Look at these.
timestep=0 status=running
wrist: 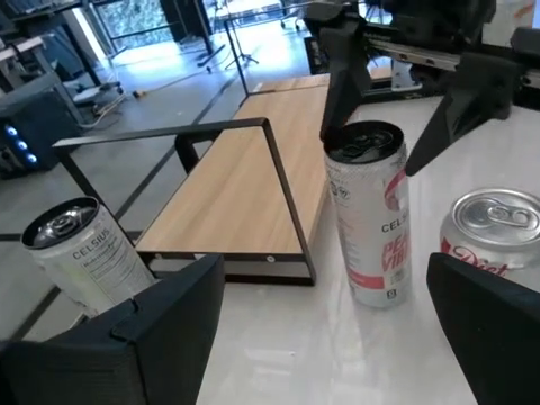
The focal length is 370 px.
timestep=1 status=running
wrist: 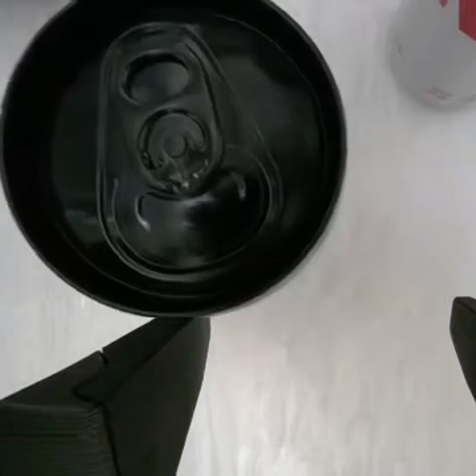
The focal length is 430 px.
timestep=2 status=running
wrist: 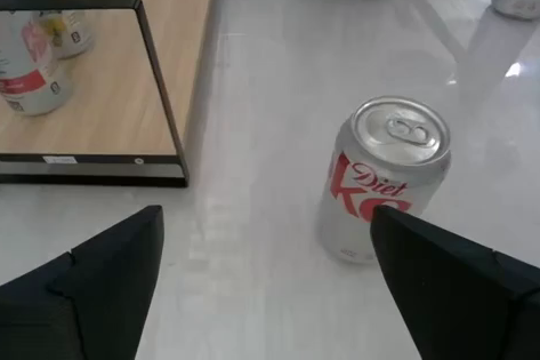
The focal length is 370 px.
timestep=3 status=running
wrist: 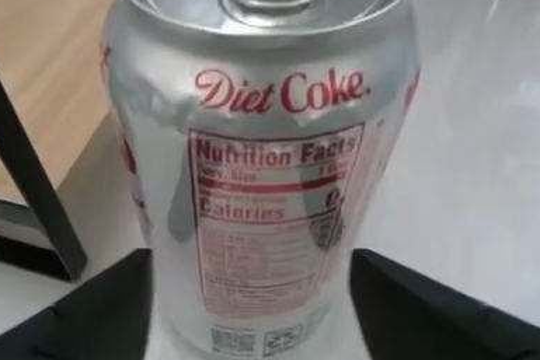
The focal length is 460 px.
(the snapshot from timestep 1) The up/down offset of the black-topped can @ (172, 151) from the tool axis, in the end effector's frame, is 4 centimetres up.
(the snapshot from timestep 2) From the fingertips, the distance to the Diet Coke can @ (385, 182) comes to 12 centimetres.
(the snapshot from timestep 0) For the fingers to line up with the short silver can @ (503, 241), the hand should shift 11 centimetres right.
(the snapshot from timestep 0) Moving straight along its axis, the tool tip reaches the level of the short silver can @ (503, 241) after 9 centimetres.
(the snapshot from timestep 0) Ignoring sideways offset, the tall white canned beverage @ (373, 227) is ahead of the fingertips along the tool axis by 15 centimetres.
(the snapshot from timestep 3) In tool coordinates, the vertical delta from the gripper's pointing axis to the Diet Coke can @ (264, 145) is 4 centimetres up.
